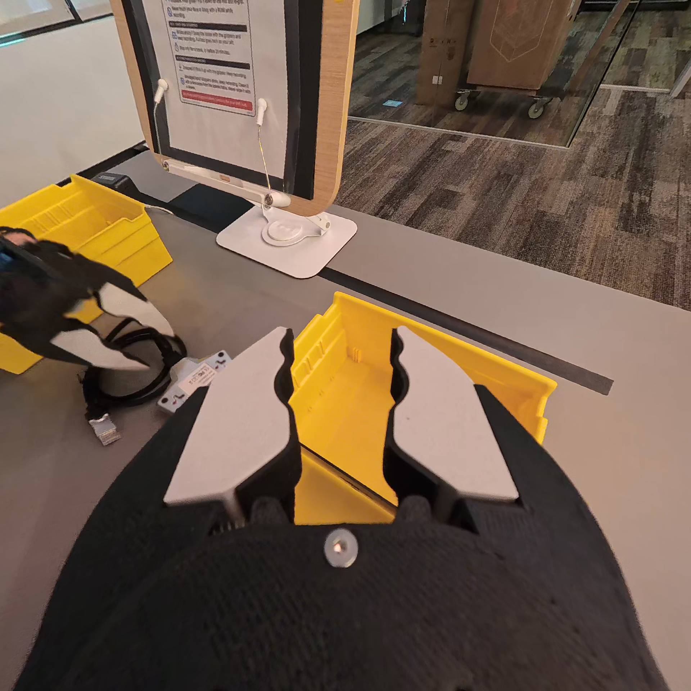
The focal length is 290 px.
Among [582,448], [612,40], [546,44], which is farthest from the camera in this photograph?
[612,40]

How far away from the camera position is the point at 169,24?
317 mm

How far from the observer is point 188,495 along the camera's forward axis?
62 millimetres

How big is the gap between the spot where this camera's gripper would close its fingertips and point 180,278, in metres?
0.451

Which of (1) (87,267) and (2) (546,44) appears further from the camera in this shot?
(2) (546,44)

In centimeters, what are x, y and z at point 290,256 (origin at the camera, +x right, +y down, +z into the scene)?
(-9.3, -15.0, 48.9)

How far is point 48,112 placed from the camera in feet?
6.664

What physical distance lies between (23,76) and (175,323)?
2.915m

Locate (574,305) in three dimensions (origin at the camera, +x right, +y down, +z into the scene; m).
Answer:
(0.312, -0.055, 0.396)

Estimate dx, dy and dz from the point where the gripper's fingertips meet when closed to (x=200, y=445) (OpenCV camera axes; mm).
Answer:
(-35, 32, -72)

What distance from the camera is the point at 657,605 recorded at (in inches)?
9.04

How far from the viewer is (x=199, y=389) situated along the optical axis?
0.298 feet

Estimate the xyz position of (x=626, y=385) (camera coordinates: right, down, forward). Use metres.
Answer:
(0.319, 0.046, 0.330)

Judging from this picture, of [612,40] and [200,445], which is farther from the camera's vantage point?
[612,40]

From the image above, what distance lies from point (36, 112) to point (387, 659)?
3316 millimetres

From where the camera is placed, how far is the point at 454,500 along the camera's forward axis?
0.062 metres

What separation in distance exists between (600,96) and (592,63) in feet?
1.736

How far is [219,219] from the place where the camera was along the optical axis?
1.884 feet

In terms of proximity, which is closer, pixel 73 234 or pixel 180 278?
pixel 180 278

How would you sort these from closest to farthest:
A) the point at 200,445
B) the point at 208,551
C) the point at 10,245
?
the point at 208,551 → the point at 200,445 → the point at 10,245

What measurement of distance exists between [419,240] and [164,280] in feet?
1.428

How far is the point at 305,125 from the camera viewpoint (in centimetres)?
29.4

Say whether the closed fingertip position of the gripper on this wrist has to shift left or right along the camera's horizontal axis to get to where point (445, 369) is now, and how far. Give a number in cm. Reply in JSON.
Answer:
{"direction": "right", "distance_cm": 3.6}

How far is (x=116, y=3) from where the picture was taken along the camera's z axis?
34.1 cm

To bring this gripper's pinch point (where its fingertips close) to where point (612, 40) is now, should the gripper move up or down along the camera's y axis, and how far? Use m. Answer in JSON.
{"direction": "up", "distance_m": 2.975}

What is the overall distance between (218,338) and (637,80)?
424.2 cm

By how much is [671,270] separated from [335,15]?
1866mm
